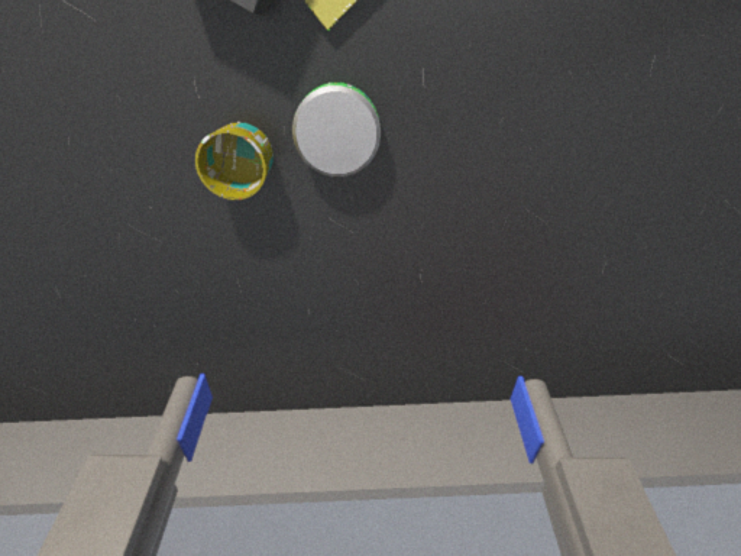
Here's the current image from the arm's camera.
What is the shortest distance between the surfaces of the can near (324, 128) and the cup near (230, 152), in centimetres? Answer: 2.9 centimetres
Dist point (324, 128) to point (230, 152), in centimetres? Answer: 10.8 centimetres
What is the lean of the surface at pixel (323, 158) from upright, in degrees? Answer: 90 degrees
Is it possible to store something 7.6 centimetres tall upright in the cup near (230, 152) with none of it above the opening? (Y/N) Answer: N
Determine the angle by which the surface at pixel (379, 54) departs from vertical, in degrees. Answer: 90 degrees
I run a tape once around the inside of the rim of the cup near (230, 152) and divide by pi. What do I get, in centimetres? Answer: 6.1 centimetres
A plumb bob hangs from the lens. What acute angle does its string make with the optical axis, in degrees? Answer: 29 degrees
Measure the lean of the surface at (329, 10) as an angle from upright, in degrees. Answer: 90 degrees
